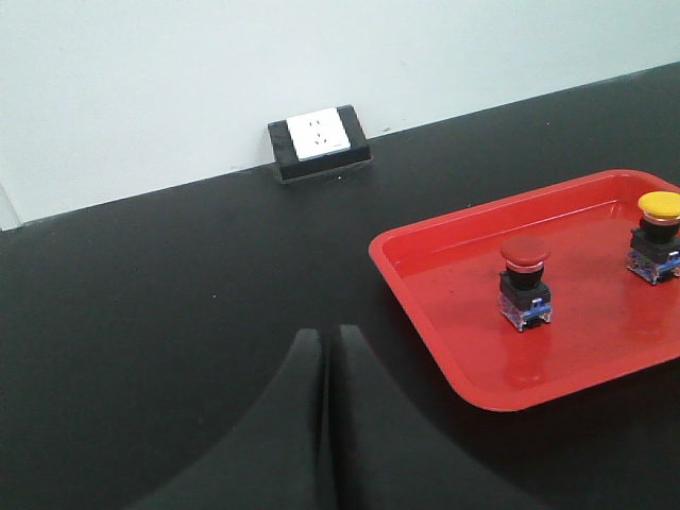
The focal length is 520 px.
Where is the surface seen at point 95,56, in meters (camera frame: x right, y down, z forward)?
(-0.338, -0.253, 0.766)

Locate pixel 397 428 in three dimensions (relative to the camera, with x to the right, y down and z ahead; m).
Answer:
(0.010, 0.028, 0.076)

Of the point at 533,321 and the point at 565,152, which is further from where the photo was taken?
the point at 565,152

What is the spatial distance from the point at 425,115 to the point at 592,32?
1.060 feet

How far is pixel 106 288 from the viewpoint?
63.6 centimetres

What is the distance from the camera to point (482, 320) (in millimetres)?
473

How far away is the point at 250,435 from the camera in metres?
0.074

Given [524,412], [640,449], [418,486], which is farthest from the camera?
[524,412]

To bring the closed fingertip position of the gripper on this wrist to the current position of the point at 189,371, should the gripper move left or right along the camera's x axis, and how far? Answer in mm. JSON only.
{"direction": "left", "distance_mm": 129}

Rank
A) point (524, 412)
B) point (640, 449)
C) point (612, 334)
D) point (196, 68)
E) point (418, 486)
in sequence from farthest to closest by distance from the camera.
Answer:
point (196, 68), point (612, 334), point (524, 412), point (640, 449), point (418, 486)

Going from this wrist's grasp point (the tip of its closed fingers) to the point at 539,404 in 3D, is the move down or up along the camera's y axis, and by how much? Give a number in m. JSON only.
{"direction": "down", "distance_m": 0.088}

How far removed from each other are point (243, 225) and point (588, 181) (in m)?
0.430

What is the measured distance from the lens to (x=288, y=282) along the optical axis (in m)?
0.584

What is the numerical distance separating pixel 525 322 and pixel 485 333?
0.114ft

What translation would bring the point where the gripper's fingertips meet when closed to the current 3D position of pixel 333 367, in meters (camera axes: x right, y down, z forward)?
(0.001, -0.004, -0.020)

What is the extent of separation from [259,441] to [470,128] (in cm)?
87.0

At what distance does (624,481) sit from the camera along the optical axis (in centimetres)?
33.3

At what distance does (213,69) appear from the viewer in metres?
0.812

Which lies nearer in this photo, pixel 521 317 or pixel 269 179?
pixel 521 317

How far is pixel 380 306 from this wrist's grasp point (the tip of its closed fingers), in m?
0.403

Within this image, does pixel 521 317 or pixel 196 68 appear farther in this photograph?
pixel 196 68

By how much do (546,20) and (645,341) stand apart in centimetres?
66.0

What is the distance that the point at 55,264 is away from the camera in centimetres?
71.4

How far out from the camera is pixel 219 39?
2.602ft

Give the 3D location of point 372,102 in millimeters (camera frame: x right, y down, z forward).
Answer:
(74, -220, 894)

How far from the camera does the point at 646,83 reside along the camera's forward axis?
91.8cm

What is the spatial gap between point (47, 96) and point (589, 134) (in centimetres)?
80.0
